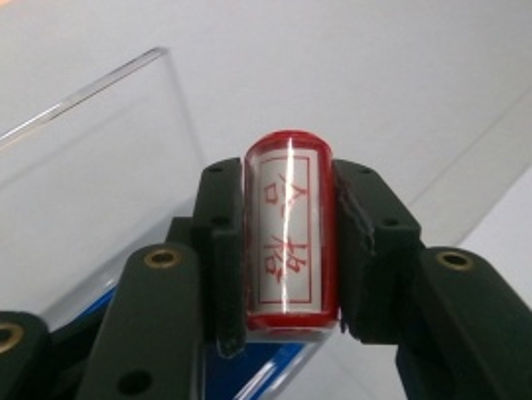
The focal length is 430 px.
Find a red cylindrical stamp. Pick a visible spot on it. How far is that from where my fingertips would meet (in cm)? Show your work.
Where the fingertips would meet: pixel (275, 218), depth ≈ 10.8 cm
Red cylindrical stamp: pixel (288, 186), depth ≈ 10.1 cm
Ahead = object depth - fingertip depth = 10.1 - 10.8 = -0.7 cm
Right of the fingertips ≈ 0.3 cm
Down from the fingertips ≈ -0.7 cm
Total distance = √(ahead² + right² + down²) = √((-0.7)² + 0.3² + (-0.7)²) = 1.0 cm
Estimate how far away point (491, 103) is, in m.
0.30
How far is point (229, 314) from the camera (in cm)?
8.8
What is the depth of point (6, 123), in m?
0.25
